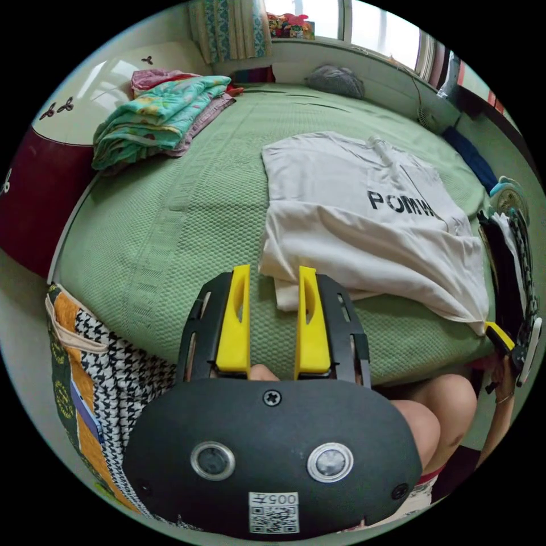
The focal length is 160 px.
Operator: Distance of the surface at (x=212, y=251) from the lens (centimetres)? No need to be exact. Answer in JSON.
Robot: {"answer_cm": 24}
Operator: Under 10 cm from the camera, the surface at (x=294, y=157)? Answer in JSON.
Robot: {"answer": false}
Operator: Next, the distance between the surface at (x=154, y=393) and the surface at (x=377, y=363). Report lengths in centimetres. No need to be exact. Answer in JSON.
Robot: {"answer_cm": 53}
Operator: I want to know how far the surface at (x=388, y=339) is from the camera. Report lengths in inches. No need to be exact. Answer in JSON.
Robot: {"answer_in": 8}
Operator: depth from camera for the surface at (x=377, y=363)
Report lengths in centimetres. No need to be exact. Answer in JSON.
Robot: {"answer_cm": 20}
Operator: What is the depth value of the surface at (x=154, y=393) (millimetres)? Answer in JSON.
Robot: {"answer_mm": 286}
